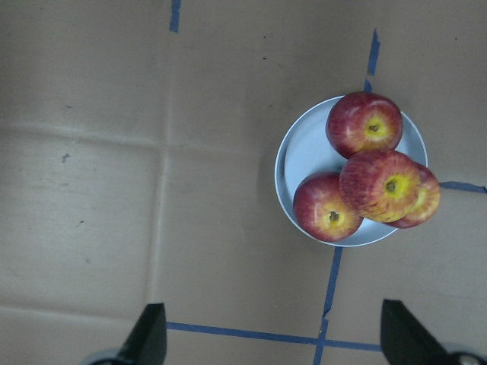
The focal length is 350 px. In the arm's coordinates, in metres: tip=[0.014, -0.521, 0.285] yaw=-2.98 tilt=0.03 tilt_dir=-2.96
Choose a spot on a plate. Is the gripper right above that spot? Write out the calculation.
Plate: at (307, 153)
Spot straight below the gripper: (249, 206)
Gap right in the picture ≈ 0.071 m
Gap up in the picture ≈ 0.063 m
Picture right, in the arm's axes = (cos(yaw), sin(yaw)) = (cos(-2.98), sin(-2.98)) = (-0.987, -0.161)
Picture up, in the arm's axes = (-sin(yaw), cos(yaw)) = (0.161, -0.987)
Move = gap right × picture right + gap up × picture up = 0.071 × (-0.987, -0.161) + 0.063 × (0.161, -0.987) = (-0.060, -0.074) m
Goal = tip + move = (0.014, -0.521) + (-0.060, -0.074) = (-0.046, -0.595) m
Length of the move = √((-0.060)² + (-0.074)²) = 0.095 m
Lined up (within 0.02 m)? 0.095 ≥ 0.02, so no
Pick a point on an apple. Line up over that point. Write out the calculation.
Apple: at (364, 121)
Spot straight below the gripper: (249, 206)
Gap right in the picture ≈ 0.116 m
Gap up in the picture ≈ 0.097 m
Picture right, in the arm's axes = (cos(yaw), sin(yaw)) = (cos(-2.98), sin(-2.98)) = (-0.987, -0.161)
Picture up, in the arm's axes = (-sin(yaw), cos(yaw)) = (0.161, -0.987)
Move = gap right × picture right + gap up × picture up = 0.116 × (-0.987, -0.161) + 0.097 × (0.161, -0.987) = (-0.099, -0.114) m
Goal = tip + move = (0.014, -0.521) + (-0.099, -0.114) = (-0.085, -0.635) m
Length of the move = √((-0.099)² + (-0.114)²) = 0.151 m
Lined up before the move (within 0.02 m)? 0.151 ≥ 0.02, so no
